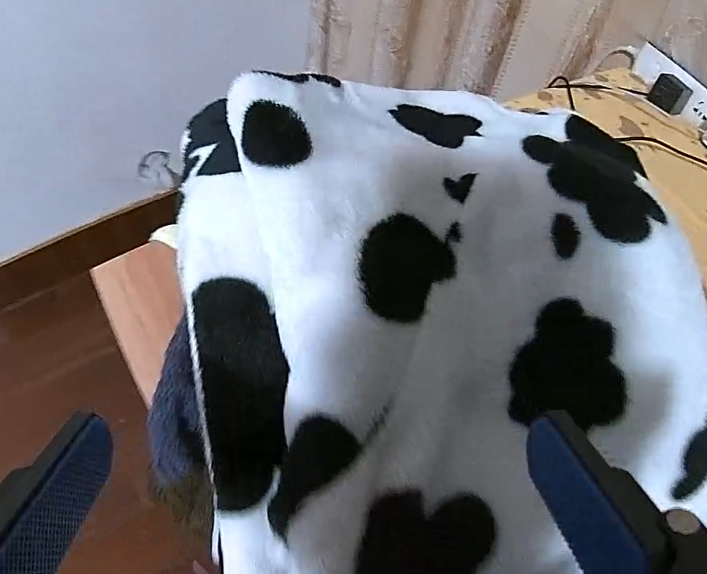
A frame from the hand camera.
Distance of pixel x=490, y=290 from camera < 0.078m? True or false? false
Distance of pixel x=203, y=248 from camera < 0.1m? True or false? false
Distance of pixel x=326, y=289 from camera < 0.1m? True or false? false
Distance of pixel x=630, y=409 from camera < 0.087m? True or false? false
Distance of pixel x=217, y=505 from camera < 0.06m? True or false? false
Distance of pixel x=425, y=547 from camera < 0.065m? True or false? false
